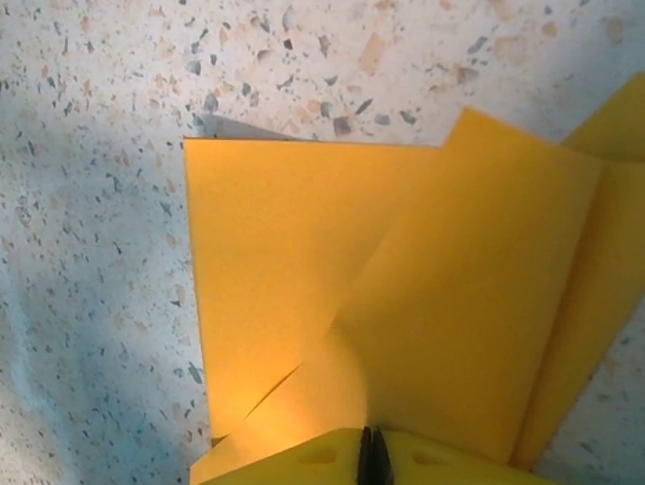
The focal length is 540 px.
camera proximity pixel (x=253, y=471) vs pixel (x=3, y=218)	pixel (x=253, y=471)
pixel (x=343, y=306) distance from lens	8.8 cm
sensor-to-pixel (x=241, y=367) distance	10.9 cm
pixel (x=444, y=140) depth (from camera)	7.3 cm
